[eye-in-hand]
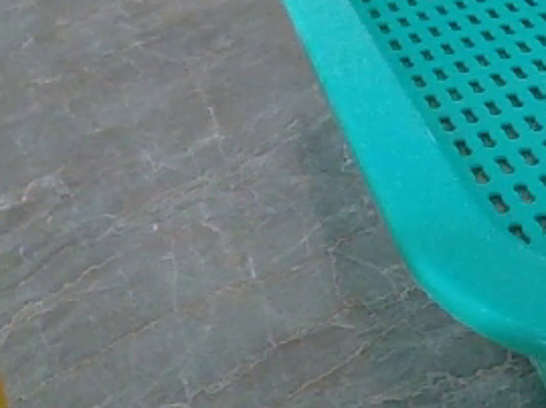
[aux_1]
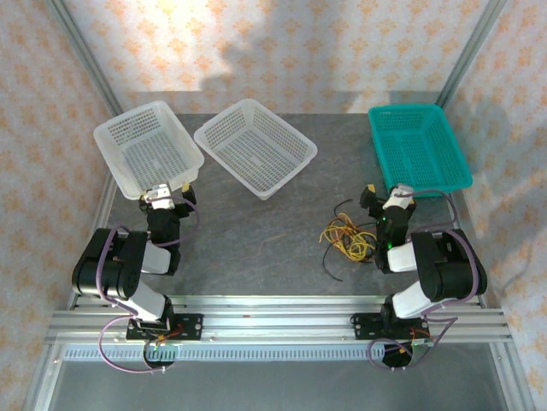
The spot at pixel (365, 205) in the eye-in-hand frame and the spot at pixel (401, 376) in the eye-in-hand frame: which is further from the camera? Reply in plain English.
That's the spot at pixel (365, 205) in the eye-in-hand frame.
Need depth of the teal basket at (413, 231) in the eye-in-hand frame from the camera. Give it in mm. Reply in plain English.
Estimated at 110 mm.
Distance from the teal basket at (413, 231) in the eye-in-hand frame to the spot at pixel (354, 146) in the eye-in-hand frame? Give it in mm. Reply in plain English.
It comes to 23 mm.
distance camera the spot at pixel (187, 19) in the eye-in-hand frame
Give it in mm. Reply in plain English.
About 390 mm from the camera.
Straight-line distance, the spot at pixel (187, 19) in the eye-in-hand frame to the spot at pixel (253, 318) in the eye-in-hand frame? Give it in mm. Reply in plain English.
Looks like 196 mm.
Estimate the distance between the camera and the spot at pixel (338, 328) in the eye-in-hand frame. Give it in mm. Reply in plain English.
Depth: 233 mm.
